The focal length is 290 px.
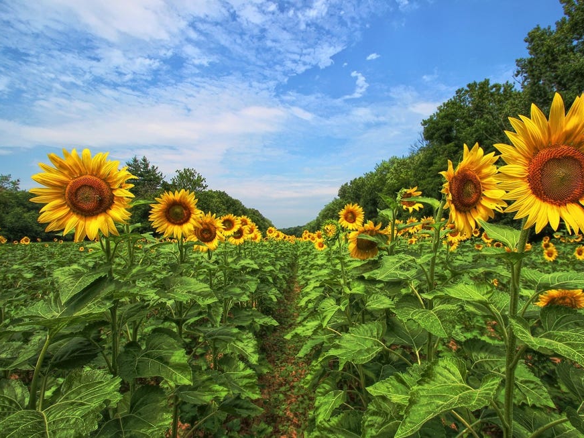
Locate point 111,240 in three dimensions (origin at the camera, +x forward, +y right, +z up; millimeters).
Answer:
(1930, -1170, -141)

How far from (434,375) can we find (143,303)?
5.94 ft

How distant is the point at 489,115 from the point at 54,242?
4733 centimetres

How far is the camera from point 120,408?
183 centimetres

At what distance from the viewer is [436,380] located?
4.03 feet

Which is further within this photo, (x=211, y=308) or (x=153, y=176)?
(x=153, y=176)

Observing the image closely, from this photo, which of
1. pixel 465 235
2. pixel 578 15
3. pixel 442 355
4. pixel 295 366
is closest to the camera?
pixel 465 235

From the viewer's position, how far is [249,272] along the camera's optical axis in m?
6.22

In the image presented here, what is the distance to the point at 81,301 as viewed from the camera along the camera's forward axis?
154 cm

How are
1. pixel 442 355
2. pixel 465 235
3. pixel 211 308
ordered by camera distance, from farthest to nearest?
pixel 211 308 > pixel 442 355 > pixel 465 235

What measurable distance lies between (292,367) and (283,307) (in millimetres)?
3224

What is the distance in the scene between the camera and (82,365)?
62.4 inches

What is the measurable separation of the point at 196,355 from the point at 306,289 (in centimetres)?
182

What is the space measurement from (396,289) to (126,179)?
219 centimetres

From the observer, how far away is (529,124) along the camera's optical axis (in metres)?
1.24

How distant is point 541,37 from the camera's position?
66.3ft

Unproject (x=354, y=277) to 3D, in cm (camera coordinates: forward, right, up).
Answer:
(282, 63, -58)

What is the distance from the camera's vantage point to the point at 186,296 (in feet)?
5.81

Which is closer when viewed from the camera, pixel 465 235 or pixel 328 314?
pixel 465 235

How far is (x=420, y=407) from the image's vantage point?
110cm

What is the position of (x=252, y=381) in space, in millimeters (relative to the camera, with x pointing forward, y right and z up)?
(2688, -360, -1516)

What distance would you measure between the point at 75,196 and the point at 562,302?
428 centimetres
